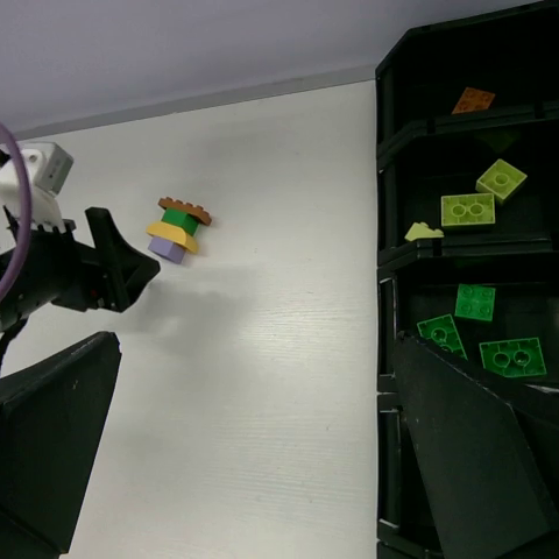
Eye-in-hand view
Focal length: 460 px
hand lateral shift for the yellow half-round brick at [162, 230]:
Left: 4.4 inches.
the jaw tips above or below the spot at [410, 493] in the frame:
Above.
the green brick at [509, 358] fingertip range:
12.8 inches.
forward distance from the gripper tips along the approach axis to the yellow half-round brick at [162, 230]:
12.8 inches.
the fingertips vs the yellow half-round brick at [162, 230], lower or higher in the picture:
Lower.
